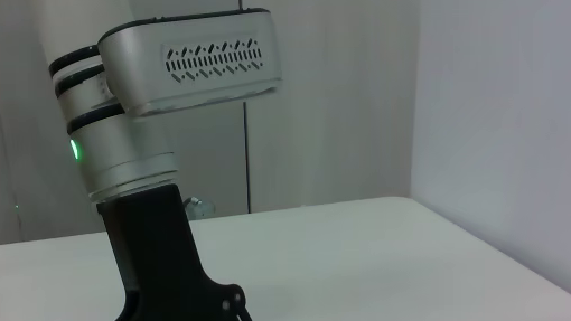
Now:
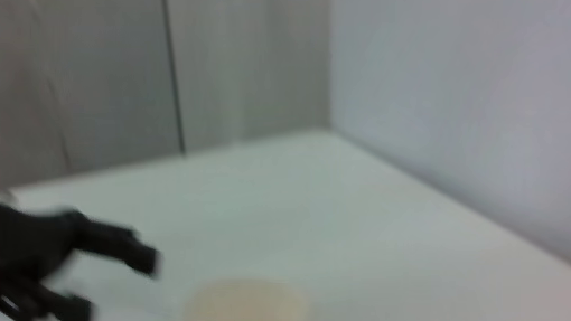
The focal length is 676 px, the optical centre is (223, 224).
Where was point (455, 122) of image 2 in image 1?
[542, 196]
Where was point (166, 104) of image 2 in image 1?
[238, 163]
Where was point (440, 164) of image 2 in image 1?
[524, 238]
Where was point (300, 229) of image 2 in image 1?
[376, 290]
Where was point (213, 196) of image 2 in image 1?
[288, 250]
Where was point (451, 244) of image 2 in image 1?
[535, 318]
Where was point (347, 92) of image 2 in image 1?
[428, 159]
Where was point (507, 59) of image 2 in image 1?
out of view
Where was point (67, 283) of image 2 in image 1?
out of view
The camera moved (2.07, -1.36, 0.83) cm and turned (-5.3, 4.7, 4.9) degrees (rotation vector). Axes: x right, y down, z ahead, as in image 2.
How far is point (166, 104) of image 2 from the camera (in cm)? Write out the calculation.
In image 1: (238, 163)
Lens distortion: small
Corrected for the turn = (238, 163) rotated by (5.3, -4.7, -4.9) degrees = (174, 100)
Parallax in x = 174 - 166 = 8 px, too small to triangulate
Depth by eye ≈ 190.7 cm
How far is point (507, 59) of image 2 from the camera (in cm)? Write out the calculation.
In image 1: out of view, so can't triangulate
Depth by eye ≈ 61.4 cm
